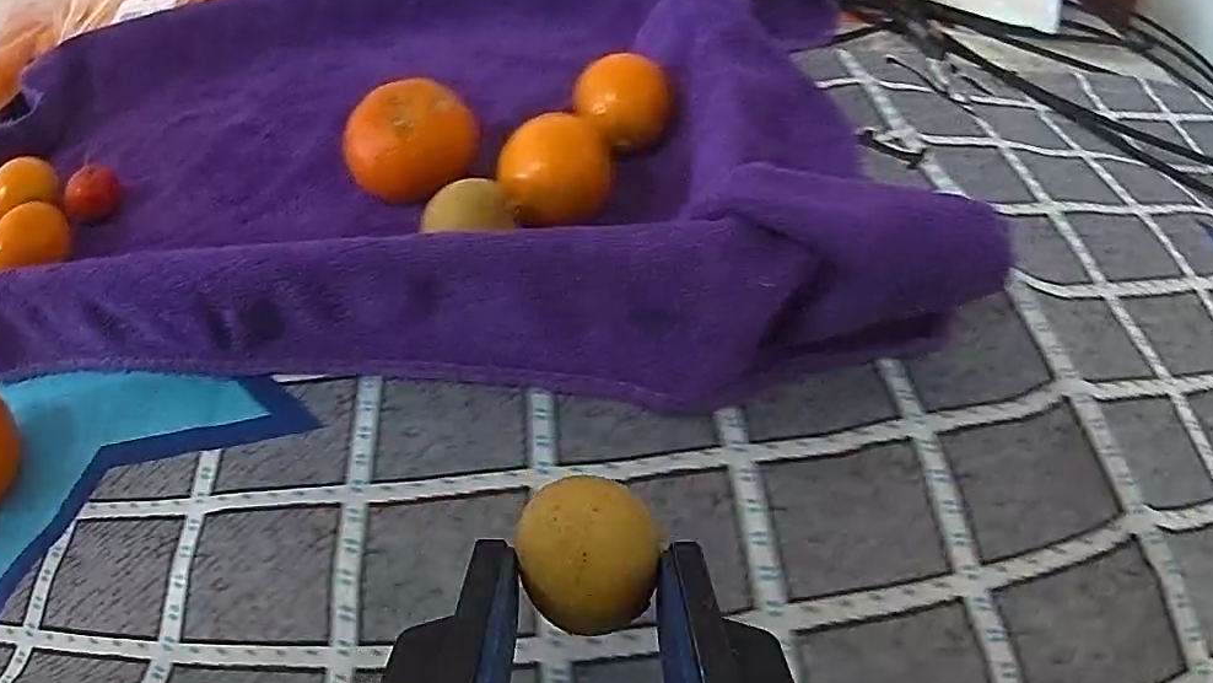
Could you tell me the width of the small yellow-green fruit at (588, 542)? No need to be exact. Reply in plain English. Roughly 2 cm.
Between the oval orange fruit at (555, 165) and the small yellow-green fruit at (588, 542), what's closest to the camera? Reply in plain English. The nearer one is the small yellow-green fruit.
